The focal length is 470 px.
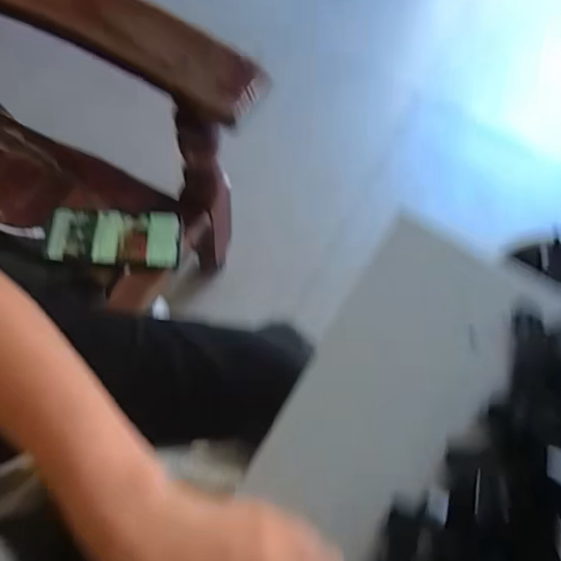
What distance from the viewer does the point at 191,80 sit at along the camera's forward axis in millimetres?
465

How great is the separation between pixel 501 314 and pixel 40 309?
0.330 metres

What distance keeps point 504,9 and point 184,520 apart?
8.058 ft

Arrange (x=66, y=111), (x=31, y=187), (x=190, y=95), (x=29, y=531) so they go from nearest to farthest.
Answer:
1. (x=29, y=531)
2. (x=190, y=95)
3. (x=31, y=187)
4. (x=66, y=111)

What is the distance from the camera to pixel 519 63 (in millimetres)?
2085

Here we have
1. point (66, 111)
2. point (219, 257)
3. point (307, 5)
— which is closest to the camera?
point (219, 257)

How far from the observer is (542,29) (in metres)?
2.092

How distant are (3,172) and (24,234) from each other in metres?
0.159

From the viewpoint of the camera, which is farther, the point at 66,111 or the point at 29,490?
the point at 66,111

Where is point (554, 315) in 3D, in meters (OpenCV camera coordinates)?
(0.210, 0.027, 0.362)

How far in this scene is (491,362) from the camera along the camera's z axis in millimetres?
343

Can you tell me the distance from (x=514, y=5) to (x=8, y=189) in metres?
2.240

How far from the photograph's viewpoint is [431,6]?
2.084 meters

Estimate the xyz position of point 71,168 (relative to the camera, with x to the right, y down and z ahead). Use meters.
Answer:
(-0.309, -0.167, 0.701)

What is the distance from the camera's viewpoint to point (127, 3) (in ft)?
1.649

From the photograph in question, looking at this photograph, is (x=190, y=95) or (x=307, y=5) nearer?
(x=190, y=95)

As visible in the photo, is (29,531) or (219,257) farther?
(219,257)

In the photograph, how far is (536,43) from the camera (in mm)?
2098

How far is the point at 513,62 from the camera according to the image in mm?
2089

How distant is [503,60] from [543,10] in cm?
28.3

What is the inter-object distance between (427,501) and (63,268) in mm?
493

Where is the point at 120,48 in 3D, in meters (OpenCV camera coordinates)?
(-0.161, -0.234, 0.476)

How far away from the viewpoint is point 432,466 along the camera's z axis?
0.307m
